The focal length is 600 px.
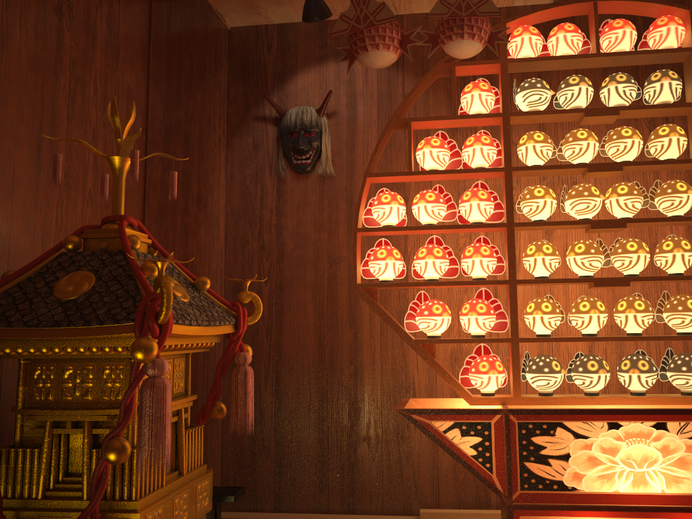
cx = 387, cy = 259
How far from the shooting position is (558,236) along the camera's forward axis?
2892 millimetres

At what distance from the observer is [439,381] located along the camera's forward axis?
2.88 metres

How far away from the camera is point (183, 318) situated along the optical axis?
1.37m

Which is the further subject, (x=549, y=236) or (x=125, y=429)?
(x=549, y=236)

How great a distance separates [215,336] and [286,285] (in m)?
1.37

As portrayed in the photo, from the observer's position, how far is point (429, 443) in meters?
2.85

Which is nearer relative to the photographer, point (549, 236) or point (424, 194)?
point (424, 194)

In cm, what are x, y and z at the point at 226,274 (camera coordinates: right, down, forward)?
(-83, 8, 306)

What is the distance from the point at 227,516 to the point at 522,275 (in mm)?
1810

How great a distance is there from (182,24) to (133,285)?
175 centimetres

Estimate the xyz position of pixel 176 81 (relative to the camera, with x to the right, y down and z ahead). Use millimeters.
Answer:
(-913, -768, 2575)

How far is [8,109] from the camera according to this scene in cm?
158

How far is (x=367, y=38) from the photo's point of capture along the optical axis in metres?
2.15

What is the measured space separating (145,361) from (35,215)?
0.78 meters

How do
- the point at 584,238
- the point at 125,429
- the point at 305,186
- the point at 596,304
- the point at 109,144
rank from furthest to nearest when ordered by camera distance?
the point at 305,186
the point at 584,238
the point at 596,304
the point at 109,144
the point at 125,429

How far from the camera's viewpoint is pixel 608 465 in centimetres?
204

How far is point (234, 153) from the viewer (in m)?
3.13

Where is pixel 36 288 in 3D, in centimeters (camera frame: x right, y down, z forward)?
(-80, 7, 136)

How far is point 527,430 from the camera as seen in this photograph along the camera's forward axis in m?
2.09

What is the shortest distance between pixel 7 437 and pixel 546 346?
2166mm

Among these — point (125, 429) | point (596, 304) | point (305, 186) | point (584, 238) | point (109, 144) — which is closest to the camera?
point (125, 429)

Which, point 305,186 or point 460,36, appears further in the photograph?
point 305,186

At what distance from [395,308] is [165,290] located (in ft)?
5.97
